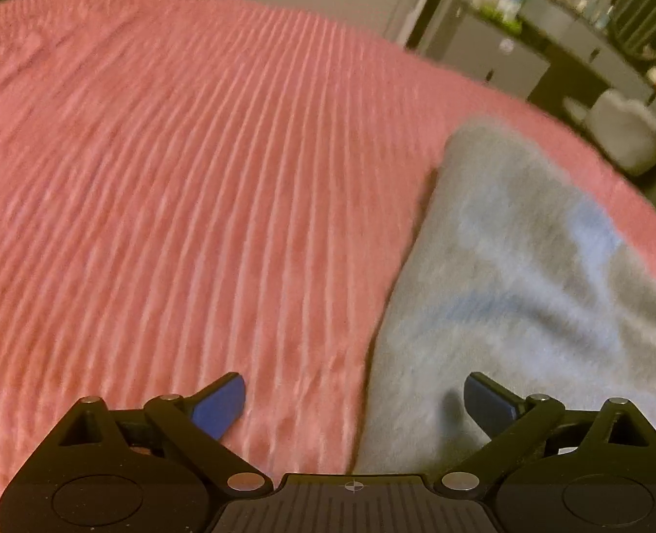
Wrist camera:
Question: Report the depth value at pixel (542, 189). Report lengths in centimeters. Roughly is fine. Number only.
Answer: 19

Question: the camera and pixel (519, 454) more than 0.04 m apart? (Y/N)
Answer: Y

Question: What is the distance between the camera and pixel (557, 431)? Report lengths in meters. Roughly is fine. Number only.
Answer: 0.07

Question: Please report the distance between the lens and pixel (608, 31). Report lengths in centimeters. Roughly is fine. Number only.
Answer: 108

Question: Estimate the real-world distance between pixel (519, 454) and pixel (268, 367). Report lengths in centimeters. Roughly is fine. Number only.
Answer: 13

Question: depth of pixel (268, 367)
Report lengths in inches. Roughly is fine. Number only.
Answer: 7

